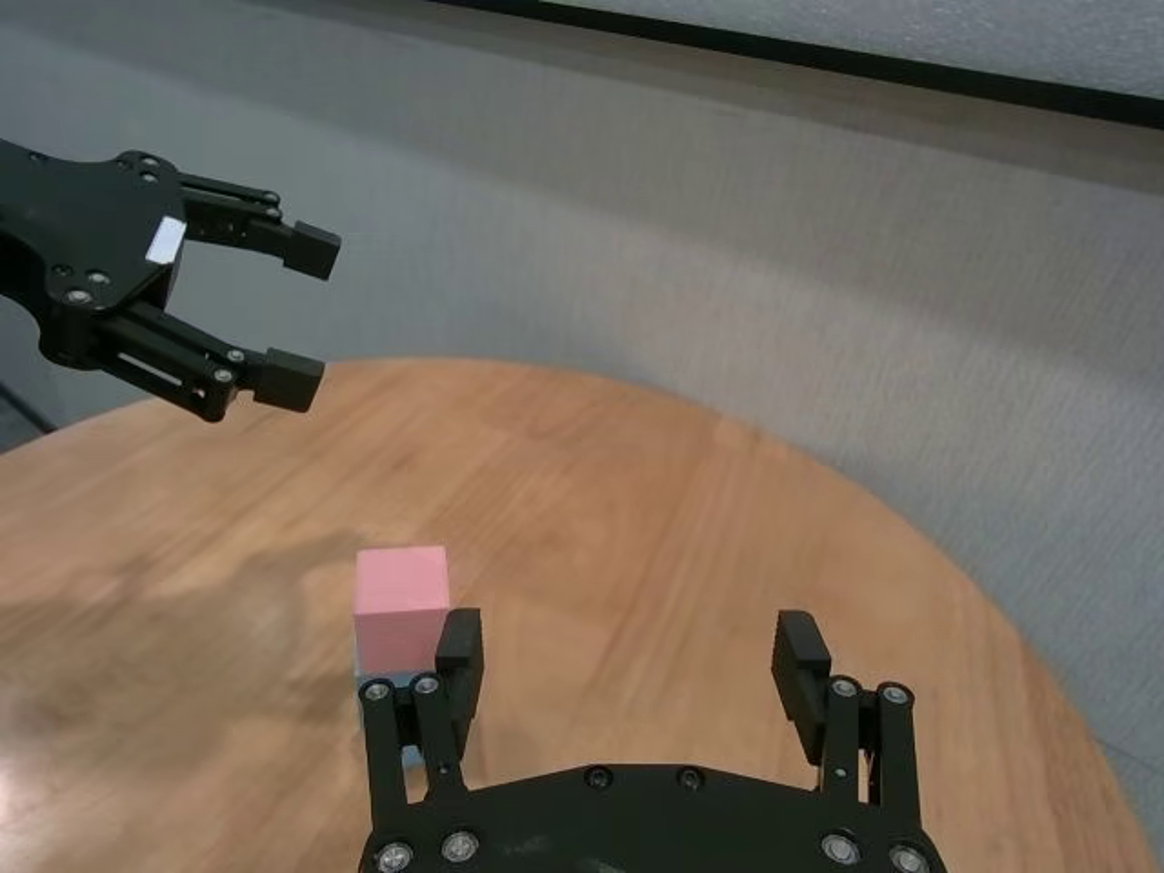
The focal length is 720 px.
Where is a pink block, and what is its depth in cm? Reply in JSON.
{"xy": [402, 582], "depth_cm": 23.8}
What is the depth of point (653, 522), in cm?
42.3
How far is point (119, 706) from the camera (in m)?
0.29
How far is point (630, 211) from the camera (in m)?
0.52
